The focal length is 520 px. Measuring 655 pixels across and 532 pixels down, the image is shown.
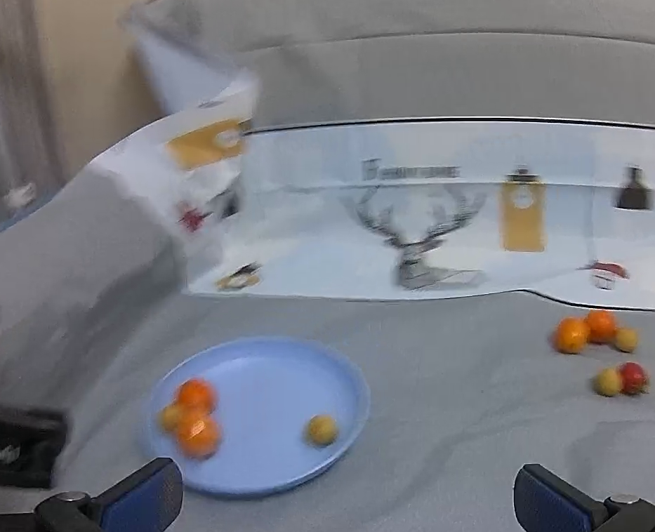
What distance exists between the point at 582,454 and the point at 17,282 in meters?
0.527

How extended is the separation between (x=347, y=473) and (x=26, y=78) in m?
1.038

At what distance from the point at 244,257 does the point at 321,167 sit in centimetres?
17.4

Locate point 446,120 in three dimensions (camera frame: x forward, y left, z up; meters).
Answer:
(0.705, -0.163, 0.207)

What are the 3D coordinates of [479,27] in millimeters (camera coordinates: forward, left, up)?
(661, -204, 340)

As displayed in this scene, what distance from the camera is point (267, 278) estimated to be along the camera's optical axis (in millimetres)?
713

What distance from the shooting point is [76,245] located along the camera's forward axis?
0.517m

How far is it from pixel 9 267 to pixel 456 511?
45.3 cm

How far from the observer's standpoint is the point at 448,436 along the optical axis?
0.426 metres

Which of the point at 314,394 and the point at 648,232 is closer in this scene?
the point at 314,394

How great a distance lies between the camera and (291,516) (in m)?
0.360

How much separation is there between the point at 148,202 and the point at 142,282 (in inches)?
4.56

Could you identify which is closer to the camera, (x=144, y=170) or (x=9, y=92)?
(x=144, y=170)

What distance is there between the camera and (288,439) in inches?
16.89

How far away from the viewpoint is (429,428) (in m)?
0.438

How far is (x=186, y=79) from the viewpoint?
744mm

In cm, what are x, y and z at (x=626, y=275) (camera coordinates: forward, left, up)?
(62.1, -39.6, -0.1)

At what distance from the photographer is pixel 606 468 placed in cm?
36.3

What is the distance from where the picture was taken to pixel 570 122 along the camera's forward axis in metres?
0.663

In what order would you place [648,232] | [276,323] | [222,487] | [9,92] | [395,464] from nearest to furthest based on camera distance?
[222,487] → [395,464] → [276,323] → [648,232] → [9,92]

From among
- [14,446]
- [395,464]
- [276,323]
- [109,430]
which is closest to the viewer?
[14,446]

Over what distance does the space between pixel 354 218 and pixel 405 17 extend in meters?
0.305

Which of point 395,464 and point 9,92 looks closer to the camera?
point 395,464
